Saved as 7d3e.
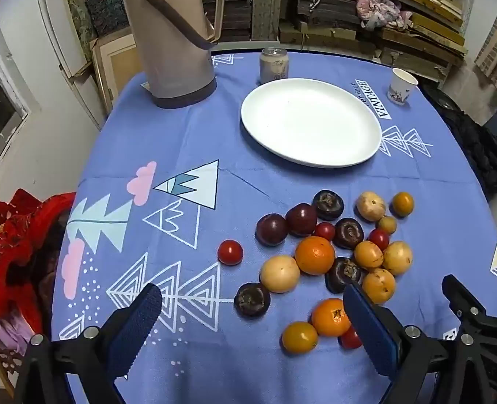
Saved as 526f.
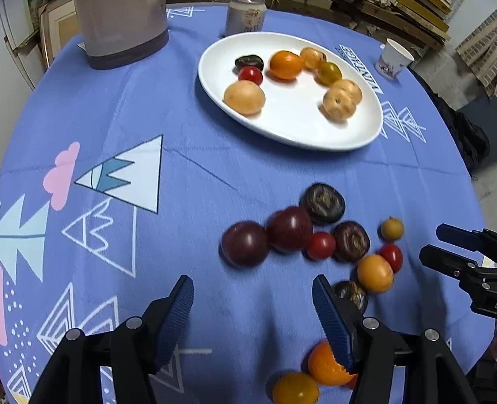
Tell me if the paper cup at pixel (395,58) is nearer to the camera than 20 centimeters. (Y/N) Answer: N.
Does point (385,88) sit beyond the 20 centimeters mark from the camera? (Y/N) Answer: Y.
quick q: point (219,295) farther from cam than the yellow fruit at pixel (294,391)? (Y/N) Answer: Y.
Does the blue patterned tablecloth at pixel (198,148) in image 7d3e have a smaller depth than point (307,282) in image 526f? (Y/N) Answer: N.
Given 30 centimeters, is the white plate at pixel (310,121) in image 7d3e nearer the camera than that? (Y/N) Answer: N.
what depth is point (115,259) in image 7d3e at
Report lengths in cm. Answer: 28.0 centimeters.
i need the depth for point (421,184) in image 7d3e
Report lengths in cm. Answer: 32.3 centimeters.
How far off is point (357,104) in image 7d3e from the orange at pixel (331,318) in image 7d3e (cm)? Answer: 40.1 centimeters.
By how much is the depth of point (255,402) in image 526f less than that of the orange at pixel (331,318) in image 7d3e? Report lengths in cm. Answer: 6.0 centimeters.
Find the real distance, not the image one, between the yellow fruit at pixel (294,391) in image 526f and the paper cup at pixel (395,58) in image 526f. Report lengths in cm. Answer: 57.0 centimeters.
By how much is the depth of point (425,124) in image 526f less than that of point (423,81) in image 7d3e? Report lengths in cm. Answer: 73.8 centimeters.
